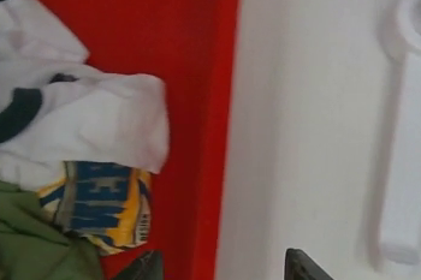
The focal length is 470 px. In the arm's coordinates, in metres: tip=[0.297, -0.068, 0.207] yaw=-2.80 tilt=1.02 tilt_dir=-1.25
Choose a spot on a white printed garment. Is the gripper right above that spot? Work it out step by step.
White printed garment: pixel (8, 92)
Spot straight below the gripper: (219, 266)
Gap right in the image: about -0.135 m
Gap up in the image: about 0.112 m
Image right, in the arm's axes = (cos(yaw), sin(yaw)) = (cos(-2.80), sin(-2.80)) = (-0.942, -0.335)
Image up, in the arm's axes = (-sin(yaw), cos(yaw)) = (0.335, -0.942)
Move = gap right * image right + gap up * image up = -0.135 * (-0.942, -0.335) + 0.112 * (0.335, -0.942) = (0.165, -0.060) m
Target = tip + move = (0.297, -0.068) + (0.165, -0.060) = (0.462, -0.128) m
Length of the move = sqrt(0.165^2 + (-0.060)^2) = 0.176 m
Lined up (within 0.02 m)? 0.176 >= 0.02, so no
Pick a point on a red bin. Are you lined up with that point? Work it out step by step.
Red bin: pixel (213, 92)
Spot straight below the gripper: (219, 266)
Gap right in the image: about -0.003 m
Gap up in the image: about 0.100 m
Image right, in the arm's axes = (cos(yaw), sin(yaw)) = (cos(-2.80), sin(-2.80)) = (-0.942, -0.335)
Image up, in the arm's axes = (-sin(yaw), cos(yaw)) = (0.335, -0.942)
Move = gap right * image right + gap up * image up = -0.003 * (-0.942, -0.335) + 0.100 * (0.335, -0.942) = (0.036, -0.093) m
Target = tip + move = (0.297, -0.068) + (0.036, -0.093) = (0.333, -0.161) m
Length of the move = sqrt(0.036^2 + (-0.093)^2) = 0.100 m
Lined up (within 0.02 m)? 0.100 >= 0.02, so no
